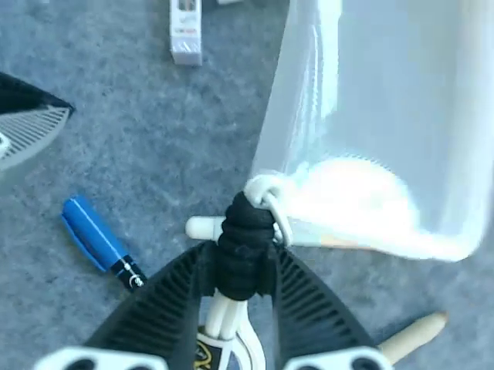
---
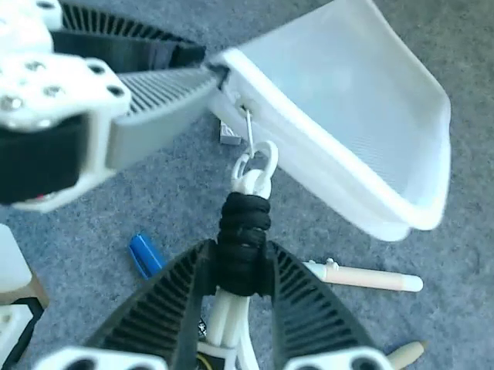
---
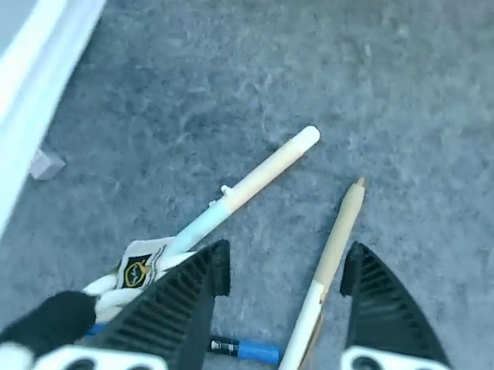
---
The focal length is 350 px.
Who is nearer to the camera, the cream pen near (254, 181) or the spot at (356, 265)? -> the spot at (356, 265)
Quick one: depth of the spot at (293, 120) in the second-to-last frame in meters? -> 0.160 m
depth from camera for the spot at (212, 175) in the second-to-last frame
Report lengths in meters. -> 0.269 m
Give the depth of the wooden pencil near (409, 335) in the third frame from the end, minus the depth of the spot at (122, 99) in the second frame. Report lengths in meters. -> 0.078 m
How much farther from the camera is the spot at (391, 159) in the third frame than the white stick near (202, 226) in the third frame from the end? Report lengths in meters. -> 0.028 m
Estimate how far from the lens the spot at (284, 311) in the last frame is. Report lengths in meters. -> 0.221 m
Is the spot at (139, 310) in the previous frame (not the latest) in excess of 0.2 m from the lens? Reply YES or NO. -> NO
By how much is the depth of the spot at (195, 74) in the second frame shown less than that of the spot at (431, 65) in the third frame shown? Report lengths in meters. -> 0.043 m
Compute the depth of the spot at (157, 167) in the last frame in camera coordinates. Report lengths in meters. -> 0.230 m
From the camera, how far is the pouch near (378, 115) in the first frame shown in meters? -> 0.207 m
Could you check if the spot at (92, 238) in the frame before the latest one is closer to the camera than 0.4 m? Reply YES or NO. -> YES
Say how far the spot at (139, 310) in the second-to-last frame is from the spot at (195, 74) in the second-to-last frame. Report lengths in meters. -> 0.113 m
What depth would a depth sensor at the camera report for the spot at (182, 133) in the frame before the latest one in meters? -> 0.278 m
